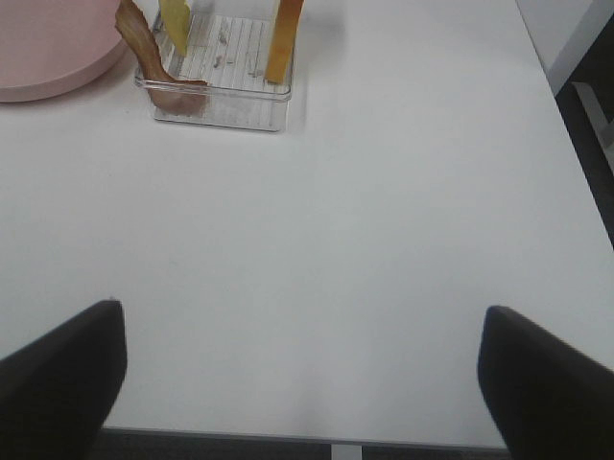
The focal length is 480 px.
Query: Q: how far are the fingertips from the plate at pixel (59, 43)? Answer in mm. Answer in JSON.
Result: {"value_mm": 445}
